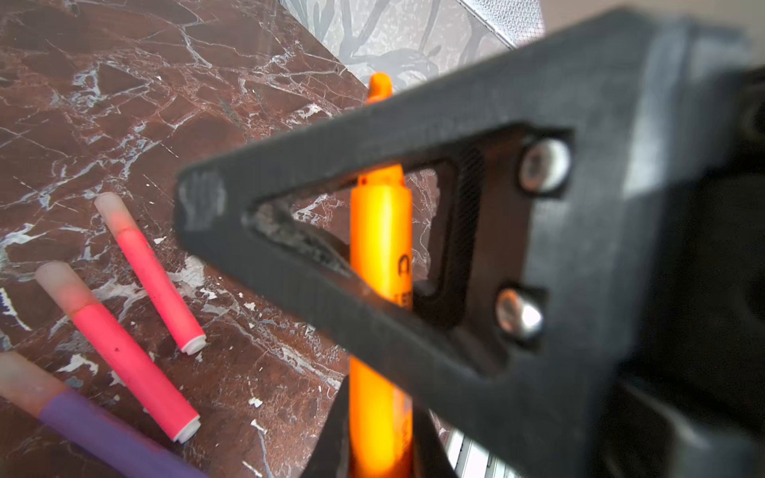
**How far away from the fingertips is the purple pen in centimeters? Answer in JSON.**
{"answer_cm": 16.5}

